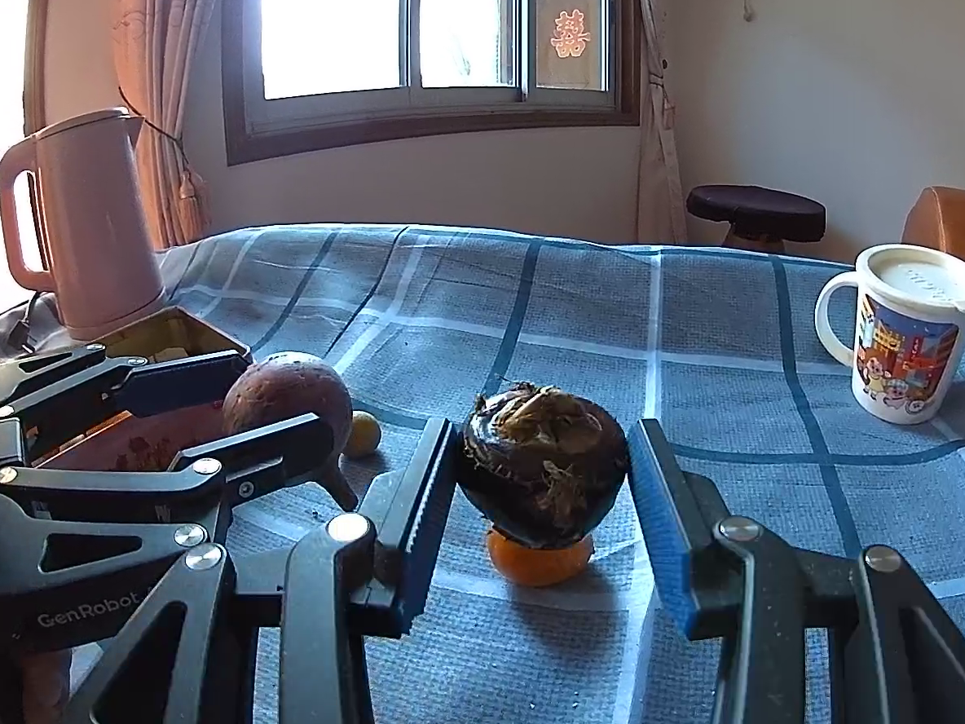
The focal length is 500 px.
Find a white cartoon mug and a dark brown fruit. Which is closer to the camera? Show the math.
White cartoon mug: at (909, 344), depth ≈ 23.9 cm
Dark brown fruit: at (544, 474), depth ≈ 10.5 cm
Compare the depths: 10.5 < 23.9
Closer to the camera: dark brown fruit
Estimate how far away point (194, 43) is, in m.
0.795
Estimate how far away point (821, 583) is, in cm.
6.5
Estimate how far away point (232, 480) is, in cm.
10.7
